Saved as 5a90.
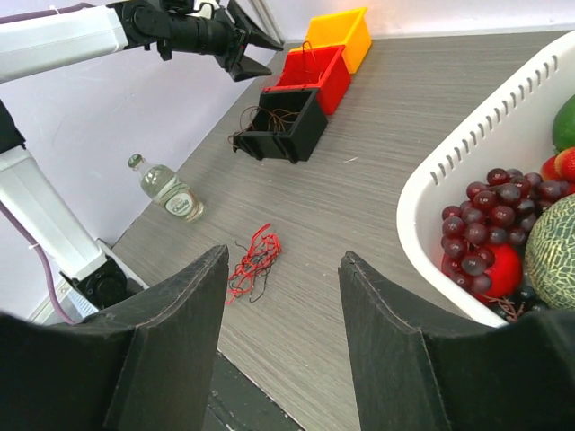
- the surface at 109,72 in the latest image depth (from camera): 0.743 m
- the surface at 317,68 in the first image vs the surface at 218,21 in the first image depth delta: 0.148 m
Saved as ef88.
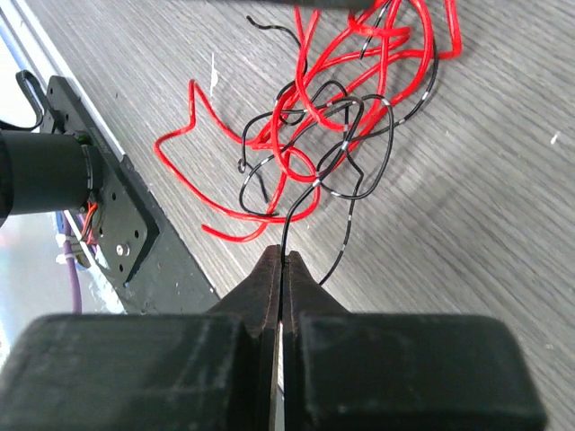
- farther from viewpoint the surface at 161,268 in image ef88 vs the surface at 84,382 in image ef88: the surface at 161,268 in image ef88
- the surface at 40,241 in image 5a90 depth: 0.459 m
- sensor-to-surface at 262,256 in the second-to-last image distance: 0.571 m
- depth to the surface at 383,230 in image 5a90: 0.499 m
